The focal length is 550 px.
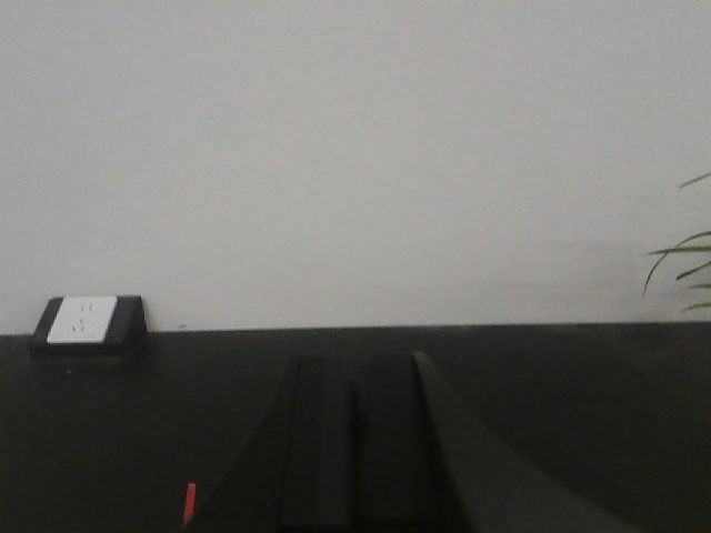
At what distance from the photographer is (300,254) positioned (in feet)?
2.90

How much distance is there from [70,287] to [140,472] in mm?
422

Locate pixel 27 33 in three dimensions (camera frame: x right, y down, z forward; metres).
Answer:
(-0.466, -0.305, 0.784)

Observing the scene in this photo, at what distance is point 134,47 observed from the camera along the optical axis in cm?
79.1

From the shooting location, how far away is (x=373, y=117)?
2.698ft

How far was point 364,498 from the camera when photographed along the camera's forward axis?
0.260ft

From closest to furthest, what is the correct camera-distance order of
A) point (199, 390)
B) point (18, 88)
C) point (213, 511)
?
point (213, 511) < point (199, 390) < point (18, 88)

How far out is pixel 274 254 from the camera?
885 millimetres

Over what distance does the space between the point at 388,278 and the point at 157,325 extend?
394mm

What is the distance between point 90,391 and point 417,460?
76.9 cm

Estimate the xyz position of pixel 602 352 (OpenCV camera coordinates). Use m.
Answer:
(0.374, 0.158, 0.835)

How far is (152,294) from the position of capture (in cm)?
90.2

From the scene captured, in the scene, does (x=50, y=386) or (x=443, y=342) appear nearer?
(x=50, y=386)

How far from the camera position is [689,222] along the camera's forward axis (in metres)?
0.89

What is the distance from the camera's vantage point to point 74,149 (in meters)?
0.83

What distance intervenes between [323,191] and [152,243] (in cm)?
28.5

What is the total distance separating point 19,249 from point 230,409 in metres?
0.46

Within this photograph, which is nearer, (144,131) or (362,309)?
(144,131)

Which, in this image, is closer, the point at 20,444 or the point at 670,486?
the point at 670,486

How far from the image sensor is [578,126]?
83.2 centimetres

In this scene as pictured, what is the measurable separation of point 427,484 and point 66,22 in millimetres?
889

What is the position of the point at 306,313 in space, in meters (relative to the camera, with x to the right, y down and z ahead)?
(-0.082, 0.110, 0.919)

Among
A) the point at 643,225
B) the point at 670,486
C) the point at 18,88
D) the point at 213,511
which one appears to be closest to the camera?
the point at 213,511
